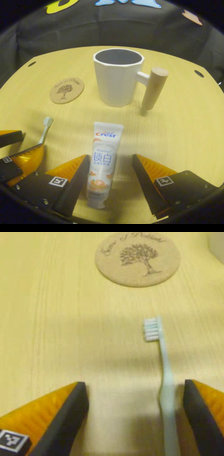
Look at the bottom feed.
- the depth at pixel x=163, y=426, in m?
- Approximately 0.151 metres.
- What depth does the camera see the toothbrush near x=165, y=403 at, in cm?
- Approximately 15.2 centimetres.
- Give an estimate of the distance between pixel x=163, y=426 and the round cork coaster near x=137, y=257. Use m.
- Approximately 0.189 metres.
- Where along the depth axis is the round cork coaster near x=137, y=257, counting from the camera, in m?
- Approximately 0.210 metres.
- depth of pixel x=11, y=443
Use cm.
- Approximately 7.6 centimetres.
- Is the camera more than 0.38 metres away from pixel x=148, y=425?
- No.
